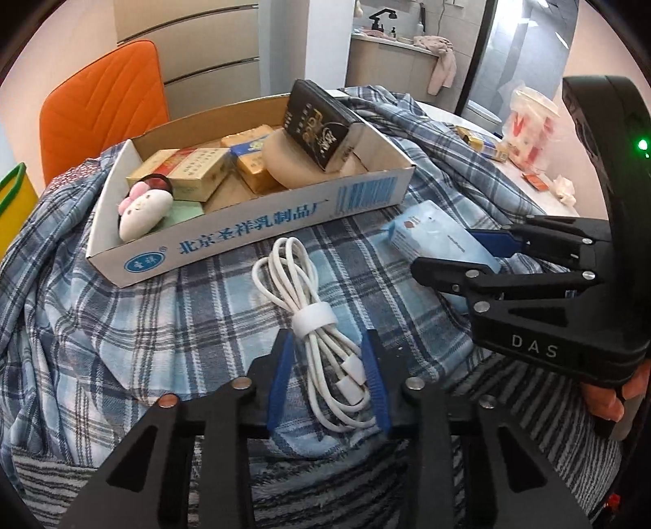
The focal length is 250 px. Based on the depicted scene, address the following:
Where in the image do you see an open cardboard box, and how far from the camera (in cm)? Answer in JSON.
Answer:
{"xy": [252, 237], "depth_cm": 16.1}

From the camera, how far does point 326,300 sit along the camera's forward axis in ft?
0.49

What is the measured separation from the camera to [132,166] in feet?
0.63

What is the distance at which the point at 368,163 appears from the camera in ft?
0.72

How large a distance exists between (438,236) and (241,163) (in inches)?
6.46

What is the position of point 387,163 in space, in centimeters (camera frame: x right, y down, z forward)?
(5.4, -9.2, 19.4)

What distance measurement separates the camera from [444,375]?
0.380 ft

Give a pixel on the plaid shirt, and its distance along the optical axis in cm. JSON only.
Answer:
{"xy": [134, 334], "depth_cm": 12.2}

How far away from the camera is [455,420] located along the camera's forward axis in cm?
5.8

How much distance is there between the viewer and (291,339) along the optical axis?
10.8 cm

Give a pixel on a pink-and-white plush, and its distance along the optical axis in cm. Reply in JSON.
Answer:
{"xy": [143, 210], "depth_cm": 13.2}

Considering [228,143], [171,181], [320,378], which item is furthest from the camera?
[228,143]

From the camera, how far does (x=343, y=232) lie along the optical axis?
0.18m

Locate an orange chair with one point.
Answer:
(102, 118)

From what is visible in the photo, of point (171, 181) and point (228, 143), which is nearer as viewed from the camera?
point (171, 181)

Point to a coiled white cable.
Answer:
(313, 313)

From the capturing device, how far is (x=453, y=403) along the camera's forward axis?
0.07m

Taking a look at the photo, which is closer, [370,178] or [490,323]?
[490,323]

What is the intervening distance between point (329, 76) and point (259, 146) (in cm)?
114.2

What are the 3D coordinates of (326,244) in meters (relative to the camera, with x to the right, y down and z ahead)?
(0.002, -0.019, 0.174)

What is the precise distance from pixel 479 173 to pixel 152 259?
294 mm

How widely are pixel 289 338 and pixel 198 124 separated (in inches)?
10.26
